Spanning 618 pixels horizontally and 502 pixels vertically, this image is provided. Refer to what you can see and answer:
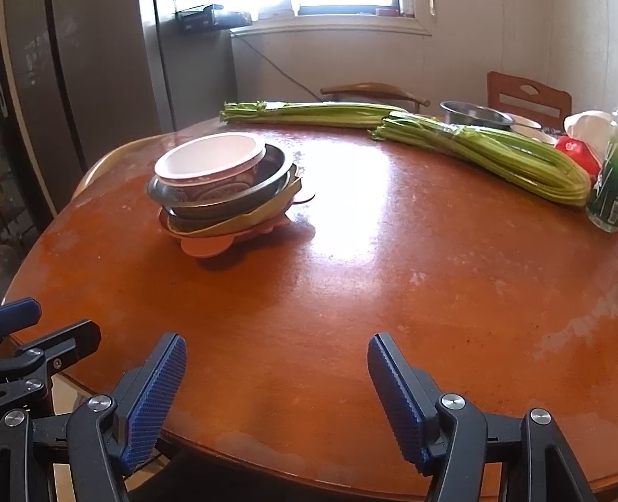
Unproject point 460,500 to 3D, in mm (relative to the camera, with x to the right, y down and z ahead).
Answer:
(32, 49, 44)

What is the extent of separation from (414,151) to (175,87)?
2.865ft

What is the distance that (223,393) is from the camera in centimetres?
18.8

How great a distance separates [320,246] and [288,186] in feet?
0.214

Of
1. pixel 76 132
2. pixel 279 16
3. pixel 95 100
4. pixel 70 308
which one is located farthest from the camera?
pixel 279 16

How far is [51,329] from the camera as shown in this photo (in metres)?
0.216

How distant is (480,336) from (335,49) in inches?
55.99

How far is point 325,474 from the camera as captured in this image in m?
0.147

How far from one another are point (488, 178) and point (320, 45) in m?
1.171

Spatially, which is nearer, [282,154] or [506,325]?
[506,325]

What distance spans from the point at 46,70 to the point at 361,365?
1.515 meters

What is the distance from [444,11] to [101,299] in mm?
1574

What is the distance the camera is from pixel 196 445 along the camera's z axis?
158 millimetres

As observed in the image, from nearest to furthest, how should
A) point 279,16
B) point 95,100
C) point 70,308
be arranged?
1. point 70,308
2. point 95,100
3. point 279,16

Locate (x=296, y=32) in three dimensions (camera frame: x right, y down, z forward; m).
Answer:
(-0.033, -1.003, 1.226)

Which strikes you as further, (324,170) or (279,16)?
(279,16)

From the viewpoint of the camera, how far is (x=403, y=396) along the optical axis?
82mm

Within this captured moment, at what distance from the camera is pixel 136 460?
6.0cm

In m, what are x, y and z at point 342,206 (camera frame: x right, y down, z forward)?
(0.039, -0.053, 0.373)

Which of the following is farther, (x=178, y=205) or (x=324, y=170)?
(x=324, y=170)

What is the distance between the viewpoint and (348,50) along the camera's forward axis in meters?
1.242

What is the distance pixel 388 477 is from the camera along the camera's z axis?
14.3 centimetres

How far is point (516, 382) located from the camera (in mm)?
182
